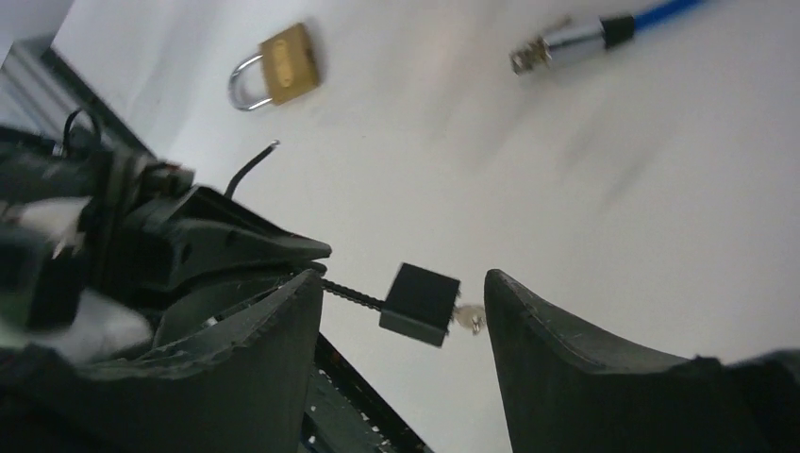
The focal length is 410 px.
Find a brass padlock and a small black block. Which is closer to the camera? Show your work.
Brass padlock: at (284, 56), depth ≈ 38.4 cm
Small black block: at (424, 293), depth ≈ 18.7 cm
Compare the depths: 18.7 < 38.4
Closer to the camera: small black block
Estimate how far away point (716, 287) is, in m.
0.265
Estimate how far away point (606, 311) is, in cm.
28.6
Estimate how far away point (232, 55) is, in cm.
43.0
